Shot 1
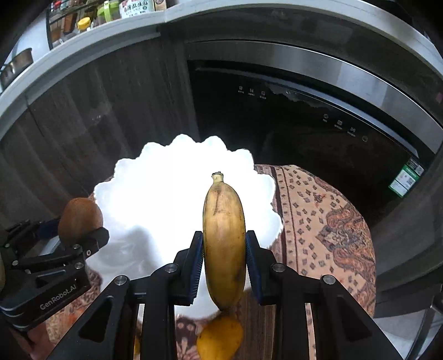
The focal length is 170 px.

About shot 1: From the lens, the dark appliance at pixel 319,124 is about 0.269m away.
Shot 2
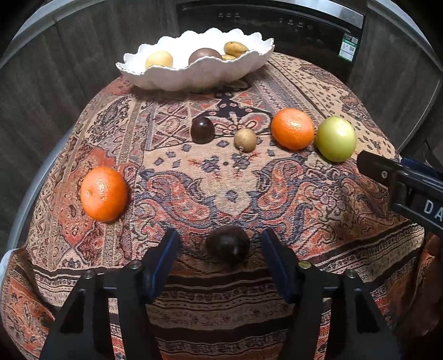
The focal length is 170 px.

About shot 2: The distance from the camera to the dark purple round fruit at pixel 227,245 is 0.104m.
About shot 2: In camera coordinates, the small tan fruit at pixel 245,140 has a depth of 0.154m.
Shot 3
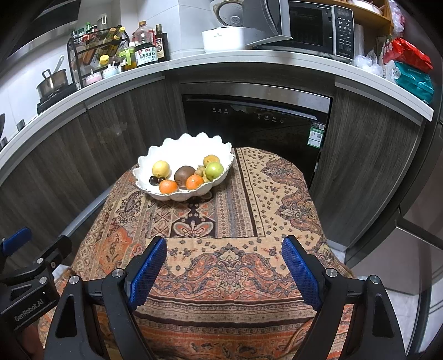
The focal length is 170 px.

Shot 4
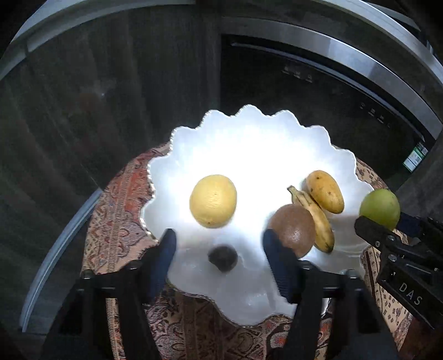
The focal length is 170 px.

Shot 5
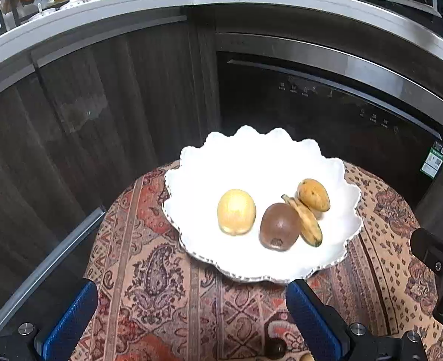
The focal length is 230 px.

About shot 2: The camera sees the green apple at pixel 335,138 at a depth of 0.134m.
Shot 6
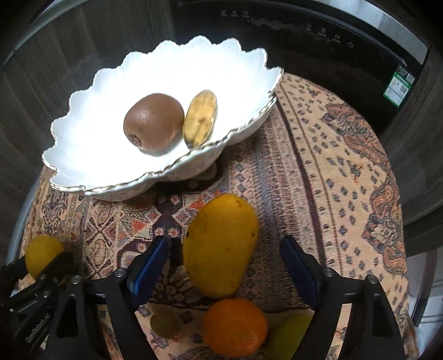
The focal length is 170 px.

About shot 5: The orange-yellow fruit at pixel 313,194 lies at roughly 0.317m from the camera.
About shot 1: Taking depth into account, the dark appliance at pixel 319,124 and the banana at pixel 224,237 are 0.288m apart.
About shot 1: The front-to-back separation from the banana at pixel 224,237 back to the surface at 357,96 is 0.078m.
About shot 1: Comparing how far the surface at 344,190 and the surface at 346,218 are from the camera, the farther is the surface at 344,190.
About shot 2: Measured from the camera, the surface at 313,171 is 0.152m away.
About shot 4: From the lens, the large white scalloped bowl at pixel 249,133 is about 0.252m away.
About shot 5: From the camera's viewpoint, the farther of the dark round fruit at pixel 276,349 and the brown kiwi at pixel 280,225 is the brown kiwi.
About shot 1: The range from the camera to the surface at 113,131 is 0.352m.
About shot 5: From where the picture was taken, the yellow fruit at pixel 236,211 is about 0.294m away.
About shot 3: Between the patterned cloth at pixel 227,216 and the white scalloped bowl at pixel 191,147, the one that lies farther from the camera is the white scalloped bowl.
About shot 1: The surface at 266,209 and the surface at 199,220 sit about 0.106m from each other.
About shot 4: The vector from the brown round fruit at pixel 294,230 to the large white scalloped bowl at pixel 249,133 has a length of 0.162m.
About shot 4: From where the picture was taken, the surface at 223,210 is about 0.178m away.
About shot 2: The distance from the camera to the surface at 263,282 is 0.105m.
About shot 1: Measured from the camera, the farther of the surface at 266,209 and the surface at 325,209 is the surface at 325,209.
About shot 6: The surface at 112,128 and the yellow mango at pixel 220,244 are 0.207m apart.
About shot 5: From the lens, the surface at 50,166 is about 0.308m away.
